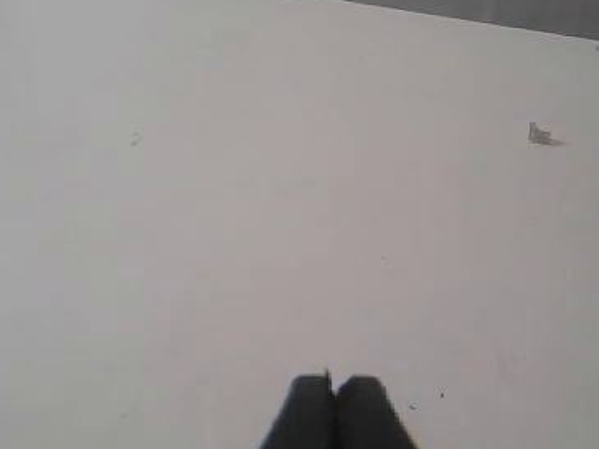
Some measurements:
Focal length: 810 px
please estimate depth for the point at column 17, row 114
No need to be exact. About 20 inches
From where the camera stands, is the point at column 301, row 240 or the point at column 141, row 101 closer? The point at column 301, row 240
Relative to the camera, is the point at column 294, row 172 farther off than the point at column 472, row 314? (yes/no) Yes
How far off is the point at column 146, row 383 from whoever took this picture? No need to be exact. About 13 inches
The point at column 17, row 114 to the point at column 141, row 101, how far? No need to be exact. About 3 inches
Tell me the distance from the camera to the point at column 180, row 88. No need to be exact. About 21 inches
